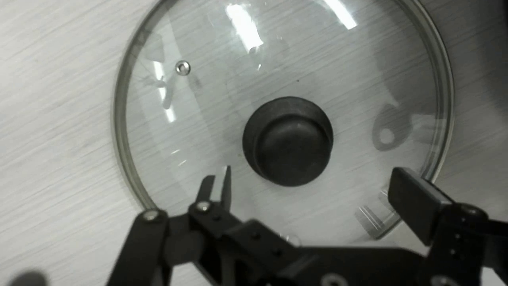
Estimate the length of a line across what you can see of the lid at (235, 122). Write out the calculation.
Real size ~ 26.4 cm
Opposite edges: (113, 122), (451, 122)
Apparent size = 451 - 113 = 338 px
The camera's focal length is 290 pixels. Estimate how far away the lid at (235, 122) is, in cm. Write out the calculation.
Distance from the camera = focal length * real size / apparent size = 290 * 26.4 / 338 = 22.7 cm
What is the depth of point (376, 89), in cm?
22.7
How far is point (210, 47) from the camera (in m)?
0.218
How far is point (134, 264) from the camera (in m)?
0.085
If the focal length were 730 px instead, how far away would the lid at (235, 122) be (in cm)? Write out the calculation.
Distance from the camera = focal length * real size / apparent size = 730 * 26.4 / 338 = 57.0 cm
